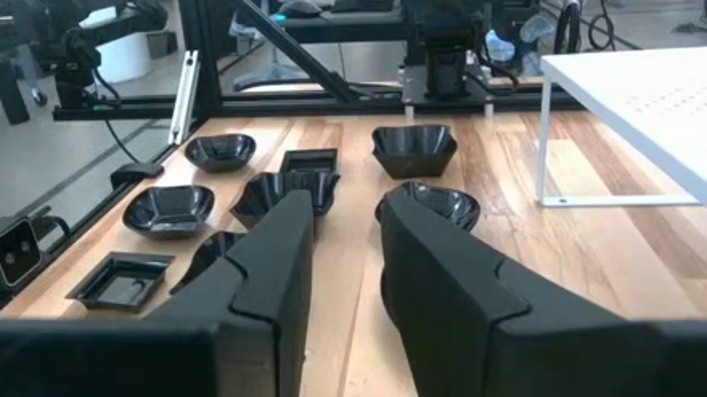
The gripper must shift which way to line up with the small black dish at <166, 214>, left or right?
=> Going by the photo, left.
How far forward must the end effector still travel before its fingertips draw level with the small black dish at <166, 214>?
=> Approx. 13.8 in.
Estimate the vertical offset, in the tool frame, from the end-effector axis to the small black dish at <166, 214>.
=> The gripper should go 8.2 in down.
